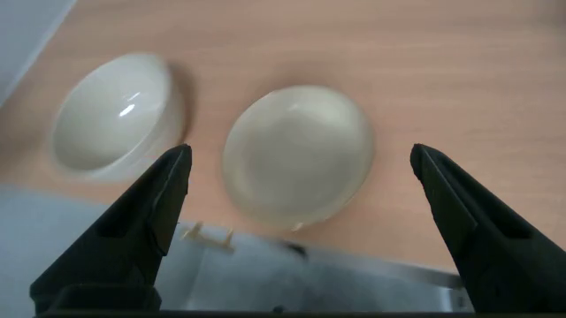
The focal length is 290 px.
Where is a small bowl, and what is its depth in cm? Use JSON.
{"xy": [120, 117], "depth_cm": 36.3}
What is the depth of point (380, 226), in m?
0.243
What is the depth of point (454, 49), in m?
0.294
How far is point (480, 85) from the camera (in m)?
0.270
